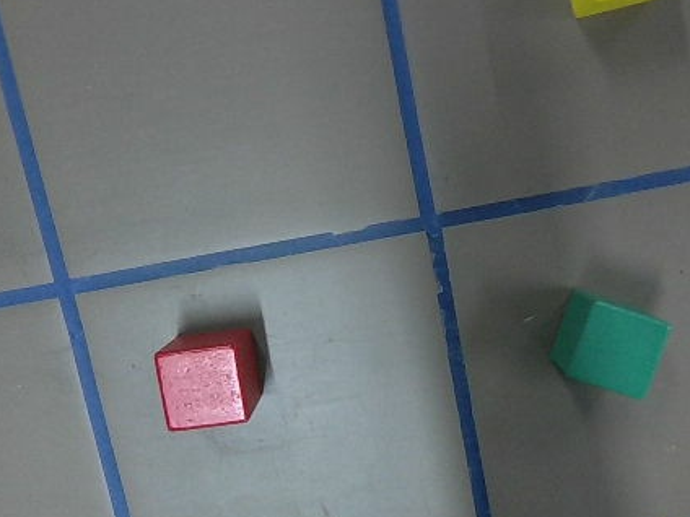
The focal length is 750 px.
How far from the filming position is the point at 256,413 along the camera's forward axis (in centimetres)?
39.3

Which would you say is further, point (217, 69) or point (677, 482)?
point (677, 482)

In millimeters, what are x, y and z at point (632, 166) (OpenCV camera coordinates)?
(143, -46, 372)

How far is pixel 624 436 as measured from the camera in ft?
1.285

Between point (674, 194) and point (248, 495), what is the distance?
27.0cm

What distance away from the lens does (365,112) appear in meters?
0.368

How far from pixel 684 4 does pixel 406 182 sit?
6.22 inches

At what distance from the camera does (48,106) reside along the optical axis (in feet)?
1.211

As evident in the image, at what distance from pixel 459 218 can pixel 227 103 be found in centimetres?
12.6

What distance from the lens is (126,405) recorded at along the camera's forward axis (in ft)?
1.285

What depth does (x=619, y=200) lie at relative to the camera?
374mm

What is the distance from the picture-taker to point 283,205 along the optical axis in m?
0.375

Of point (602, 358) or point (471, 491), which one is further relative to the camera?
point (471, 491)

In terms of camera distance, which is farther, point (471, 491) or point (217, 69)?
point (471, 491)

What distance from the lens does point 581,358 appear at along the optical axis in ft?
1.203

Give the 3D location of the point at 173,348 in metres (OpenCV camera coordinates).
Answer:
(-0.083, 0.044, 0.370)

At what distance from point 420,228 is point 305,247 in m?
0.058

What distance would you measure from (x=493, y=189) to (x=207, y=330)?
0.528 ft

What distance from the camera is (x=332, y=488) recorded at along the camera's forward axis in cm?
39.9

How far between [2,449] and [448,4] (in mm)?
316

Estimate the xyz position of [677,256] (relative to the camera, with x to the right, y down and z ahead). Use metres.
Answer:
(0.169, -0.001, 0.375)
